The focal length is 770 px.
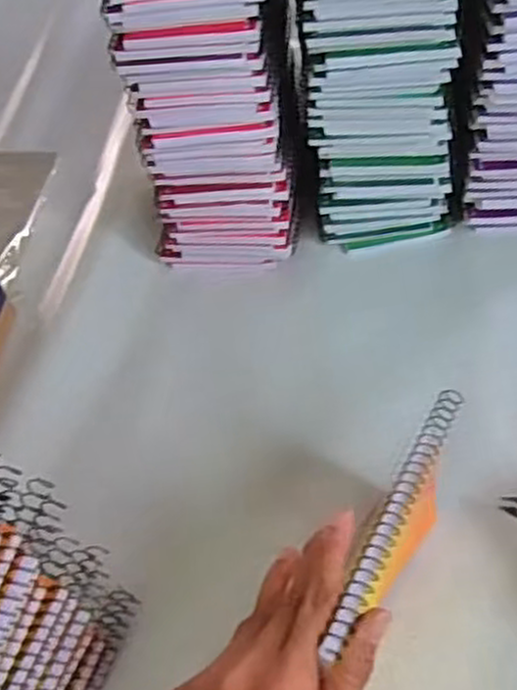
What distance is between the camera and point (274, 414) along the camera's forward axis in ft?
1.663

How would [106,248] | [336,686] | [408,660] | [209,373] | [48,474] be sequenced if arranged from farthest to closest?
1. [106,248]
2. [209,373]
3. [48,474]
4. [408,660]
5. [336,686]

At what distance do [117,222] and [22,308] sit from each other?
0.352ft

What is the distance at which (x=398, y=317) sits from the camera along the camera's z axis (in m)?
0.532

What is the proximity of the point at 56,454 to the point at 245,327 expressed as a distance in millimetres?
151

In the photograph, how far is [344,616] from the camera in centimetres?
33.4

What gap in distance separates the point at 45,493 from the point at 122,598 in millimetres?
91

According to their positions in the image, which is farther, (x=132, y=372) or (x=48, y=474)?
(x=132, y=372)

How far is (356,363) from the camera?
51.9 centimetres

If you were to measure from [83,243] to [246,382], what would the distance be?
0.663 feet

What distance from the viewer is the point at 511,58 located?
0.454 meters

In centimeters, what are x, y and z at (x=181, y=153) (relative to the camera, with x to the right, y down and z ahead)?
(-5.1, -12.8, 50.7)

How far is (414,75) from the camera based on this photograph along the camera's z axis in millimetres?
462

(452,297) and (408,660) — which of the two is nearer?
(408,660)

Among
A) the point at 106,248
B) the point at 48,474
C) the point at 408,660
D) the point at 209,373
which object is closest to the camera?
the point at 408,660

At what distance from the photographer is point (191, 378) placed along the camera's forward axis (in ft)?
1.717

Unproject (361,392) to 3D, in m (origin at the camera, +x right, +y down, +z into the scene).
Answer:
(0.069, 0.031, 0.509)

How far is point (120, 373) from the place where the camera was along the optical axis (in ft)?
1.730

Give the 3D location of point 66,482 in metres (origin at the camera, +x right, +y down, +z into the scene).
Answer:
(-0.114, 0.081, 0.473)

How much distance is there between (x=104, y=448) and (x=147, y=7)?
266 millimetres

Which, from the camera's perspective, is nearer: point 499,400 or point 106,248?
point 499,400

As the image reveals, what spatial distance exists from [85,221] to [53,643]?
13.92 inches

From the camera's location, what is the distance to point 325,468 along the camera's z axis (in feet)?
1.594
